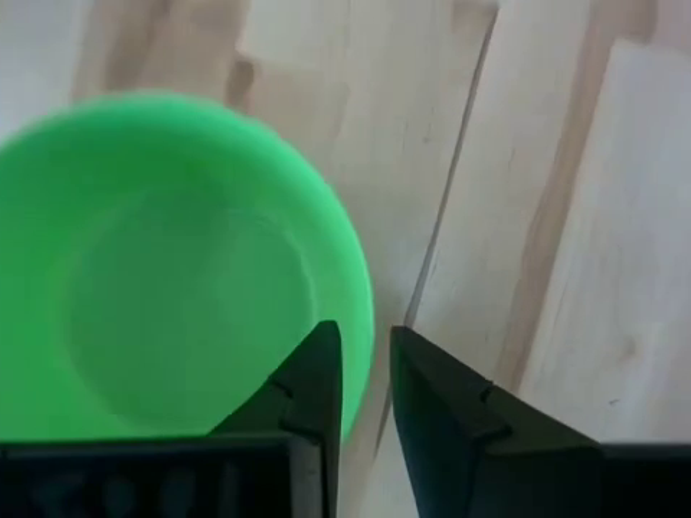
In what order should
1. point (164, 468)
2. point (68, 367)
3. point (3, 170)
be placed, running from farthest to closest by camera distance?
point (68, 367)
point (3, 170)
point (164, 468)

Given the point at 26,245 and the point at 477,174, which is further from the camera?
the point at 477,174

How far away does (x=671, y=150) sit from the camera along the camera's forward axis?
0.173 metres

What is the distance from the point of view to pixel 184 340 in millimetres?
161

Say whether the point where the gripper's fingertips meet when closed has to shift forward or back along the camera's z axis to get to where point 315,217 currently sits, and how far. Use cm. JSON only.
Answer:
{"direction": "forward", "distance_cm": 3.9}

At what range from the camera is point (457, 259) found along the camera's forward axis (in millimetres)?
168

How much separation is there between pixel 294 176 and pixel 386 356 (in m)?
0.071

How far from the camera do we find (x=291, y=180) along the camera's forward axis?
0.143 m

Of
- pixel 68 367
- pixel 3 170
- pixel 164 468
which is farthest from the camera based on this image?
pixel 68 367

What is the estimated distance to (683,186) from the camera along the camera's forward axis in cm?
17.3

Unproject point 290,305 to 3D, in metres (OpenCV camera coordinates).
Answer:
(-0.020, 0.016, 0.163)

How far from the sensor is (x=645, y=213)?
172 millimetres

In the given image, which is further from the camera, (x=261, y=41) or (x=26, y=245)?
(x=261, y=41)

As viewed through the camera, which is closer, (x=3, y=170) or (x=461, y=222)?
(x=3, y=170)

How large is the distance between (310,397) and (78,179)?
115mm

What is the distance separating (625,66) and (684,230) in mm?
64

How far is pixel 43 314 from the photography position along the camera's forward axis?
151 mm

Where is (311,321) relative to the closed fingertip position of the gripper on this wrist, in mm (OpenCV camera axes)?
(-18, 2, 53)

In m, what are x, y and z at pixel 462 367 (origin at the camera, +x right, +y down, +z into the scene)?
(0.021, 0.019, 0.083)

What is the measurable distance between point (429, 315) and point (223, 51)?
0.120m

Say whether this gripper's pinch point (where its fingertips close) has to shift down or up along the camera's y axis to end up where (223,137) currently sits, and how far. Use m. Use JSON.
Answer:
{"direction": "up", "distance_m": 0.056}

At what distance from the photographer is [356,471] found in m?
0.165

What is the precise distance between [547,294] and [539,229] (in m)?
0.023

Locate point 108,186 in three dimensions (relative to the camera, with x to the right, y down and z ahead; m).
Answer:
(-0.077, -0.024, 0.149)

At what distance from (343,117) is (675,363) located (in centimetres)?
14.9

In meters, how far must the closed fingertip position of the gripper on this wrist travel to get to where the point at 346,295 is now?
0.042

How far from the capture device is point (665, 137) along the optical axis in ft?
0.569
